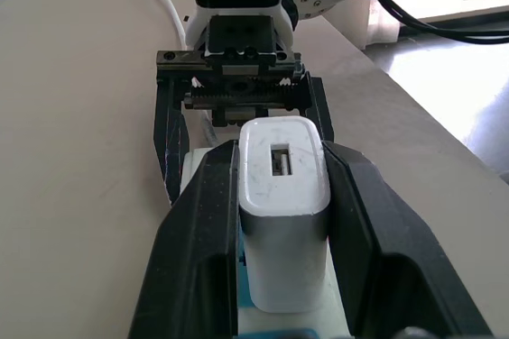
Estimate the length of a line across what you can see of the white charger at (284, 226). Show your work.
Real span ≈ 6.0 cm
Edge pixels: (284, 116), (284, 313)
Span in the image = 313 − 116 = 197 px
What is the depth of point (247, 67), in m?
0.182
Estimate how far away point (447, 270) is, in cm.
6.5
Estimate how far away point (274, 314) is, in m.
0.109
